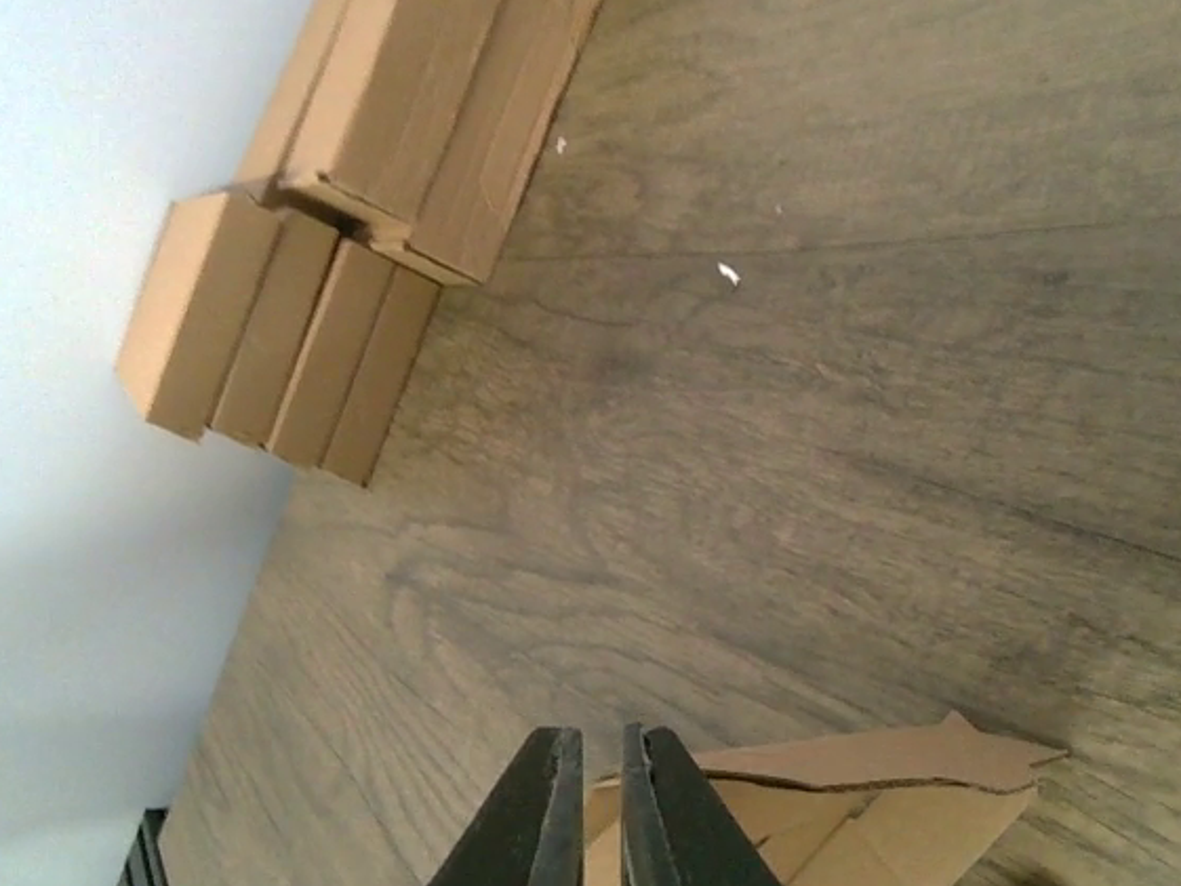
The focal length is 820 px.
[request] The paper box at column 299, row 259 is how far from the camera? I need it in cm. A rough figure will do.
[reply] 46cm, roughly.
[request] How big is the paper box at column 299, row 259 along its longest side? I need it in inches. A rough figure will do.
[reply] Somewhere around 5in.
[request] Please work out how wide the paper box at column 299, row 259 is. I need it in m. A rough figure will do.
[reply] I'd put it at 0.03m.
